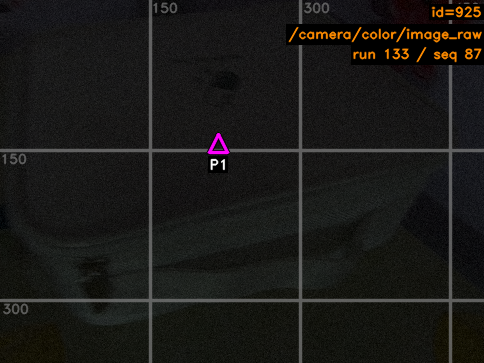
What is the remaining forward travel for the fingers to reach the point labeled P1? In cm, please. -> Approx. 12.8 centimetres.
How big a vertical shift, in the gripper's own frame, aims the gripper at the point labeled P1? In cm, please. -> About 1.0 centimetres up.
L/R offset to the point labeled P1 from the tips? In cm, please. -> Should be 1.4 centimetres to the left.
